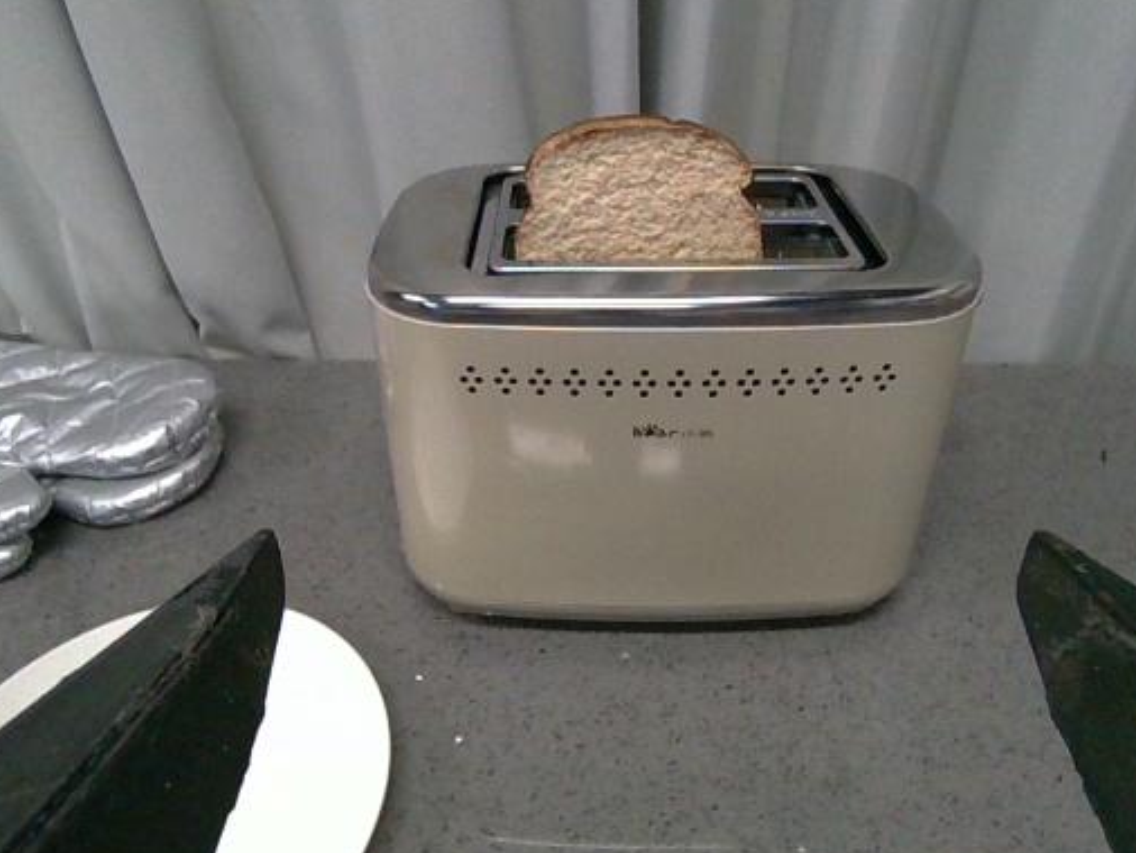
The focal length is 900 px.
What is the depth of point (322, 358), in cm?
64.8
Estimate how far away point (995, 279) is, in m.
0.621
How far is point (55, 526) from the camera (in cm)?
49.3
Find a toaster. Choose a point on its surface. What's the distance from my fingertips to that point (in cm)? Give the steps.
Where the fingertips would meet: at (630, 554), depth ~ 10.0 cm
Toaster: at (631, 443), depth ~ 35.7 cm
Forward = object depth - fingertip depth = 35.7 - 10.0 = 25.7 cm
Right of the fingertips ~ 2.1 cm
Down from the fingertips ~ 1.3 cm
Total distance = sqrt(forward**2 + right**2 + down**2) = sqrt(25.7**2 + 2.1**2 + 1.3**2) = 25.8 cm
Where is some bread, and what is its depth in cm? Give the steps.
Position in the image: (627, 187)
Edges: (528, 189), (741, 189)
Size in pixels = 741 - 528 = 213 px
Real size ~ 8.7 cm
Depth = focal length * real size / size in pixels = 900 * 8.7 / 213 = 36.8 cm
